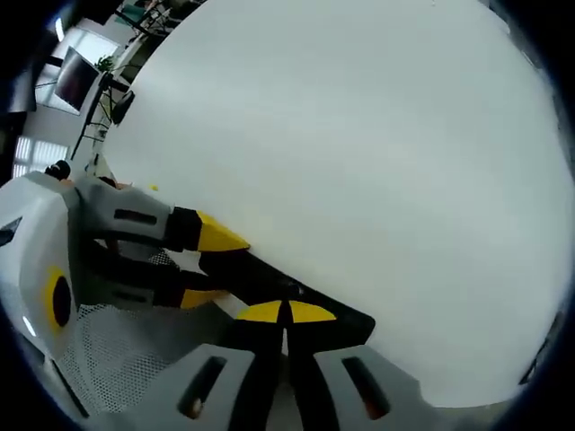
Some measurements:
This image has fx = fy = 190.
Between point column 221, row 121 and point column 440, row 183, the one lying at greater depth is point column 221, row 121.
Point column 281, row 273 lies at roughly 13.4 cm from the camera.
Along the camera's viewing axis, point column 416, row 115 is 11.0 cm out.
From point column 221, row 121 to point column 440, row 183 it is 20.7 cm.
